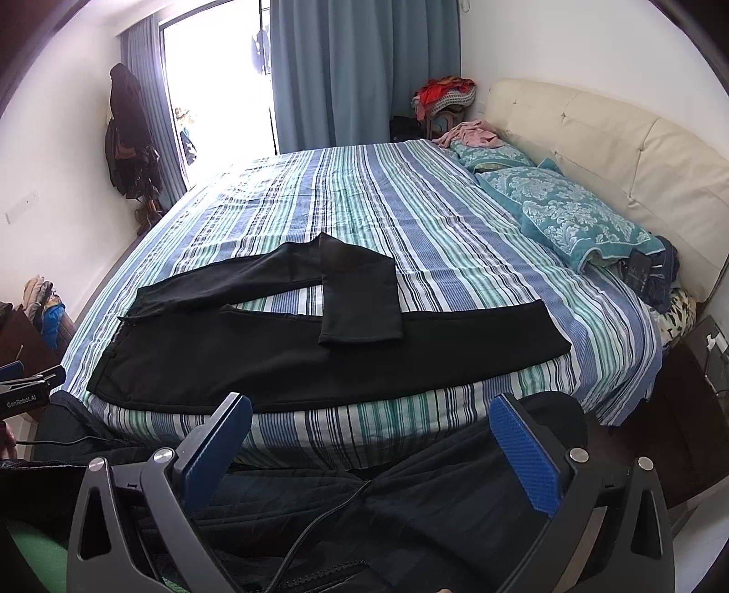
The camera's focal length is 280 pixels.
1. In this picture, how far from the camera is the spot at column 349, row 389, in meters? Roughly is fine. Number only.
0.37
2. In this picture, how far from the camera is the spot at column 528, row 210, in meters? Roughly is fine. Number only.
0.68
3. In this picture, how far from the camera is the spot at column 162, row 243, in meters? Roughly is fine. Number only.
0.80
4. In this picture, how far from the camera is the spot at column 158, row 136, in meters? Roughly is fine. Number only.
1.69
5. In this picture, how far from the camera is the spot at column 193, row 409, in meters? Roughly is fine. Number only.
0.34
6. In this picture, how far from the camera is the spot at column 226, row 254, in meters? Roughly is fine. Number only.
0.68
